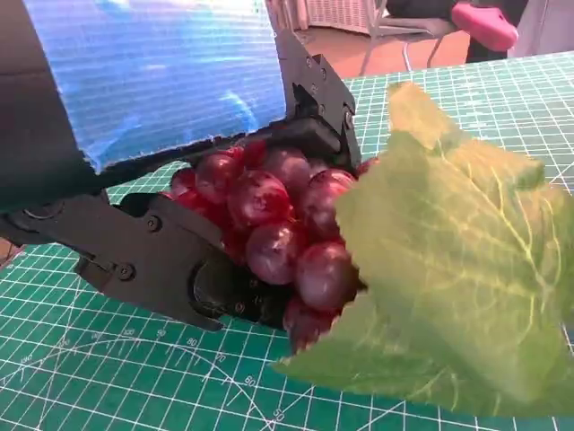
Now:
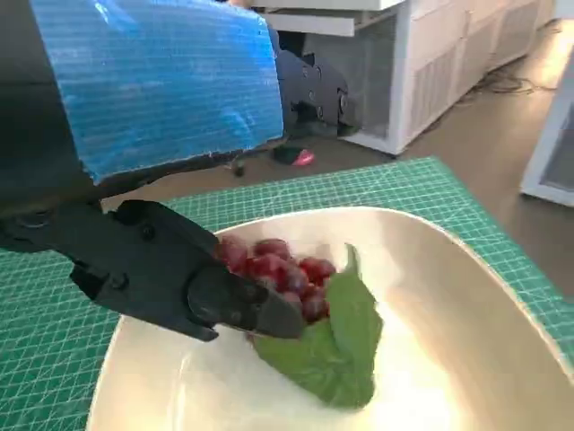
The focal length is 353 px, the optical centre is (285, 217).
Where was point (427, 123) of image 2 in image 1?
out of view
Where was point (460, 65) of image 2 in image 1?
out of view
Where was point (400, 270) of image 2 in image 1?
out of view
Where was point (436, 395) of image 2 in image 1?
out of view
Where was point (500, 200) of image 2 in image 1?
out of view
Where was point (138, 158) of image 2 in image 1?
on the gripper
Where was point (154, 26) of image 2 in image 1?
moved
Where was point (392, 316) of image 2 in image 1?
out of view
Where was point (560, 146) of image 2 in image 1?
out of view
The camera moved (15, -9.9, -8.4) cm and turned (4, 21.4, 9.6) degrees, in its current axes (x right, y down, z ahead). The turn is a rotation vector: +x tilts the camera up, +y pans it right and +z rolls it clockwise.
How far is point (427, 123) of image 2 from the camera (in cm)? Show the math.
In image 1: out of view, so can't triangulate
Depth ≈ 190.4 cm
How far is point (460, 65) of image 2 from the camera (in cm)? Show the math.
In image 1: out of view, so can't triangulate
Depth ≈ 194.6 cm
